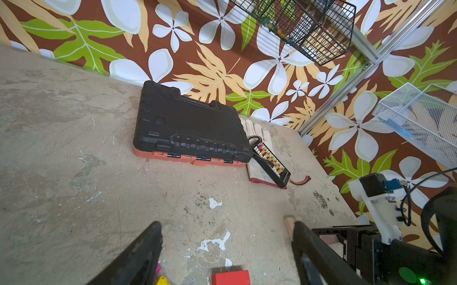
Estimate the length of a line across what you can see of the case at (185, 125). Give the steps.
Real size ≈ 25.5 cm
Opposite edges: (137, 117), (246, 136)
Size in pixels = √((246 - 137)² + (136 - 117)²) = 111 px
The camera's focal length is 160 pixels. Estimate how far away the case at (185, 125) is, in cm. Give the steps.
Distance from the camera = focal length · real size / size in pixels = 160 · 25.5 / 111 = 36.8 cm
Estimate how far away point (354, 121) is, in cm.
67.0
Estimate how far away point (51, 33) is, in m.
0.359
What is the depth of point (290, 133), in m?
0.737
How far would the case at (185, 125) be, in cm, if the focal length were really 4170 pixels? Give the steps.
Distance from the camera = focal length · real size / size in pixels = 4170 · 25.5 / 111 = 958.0 cm
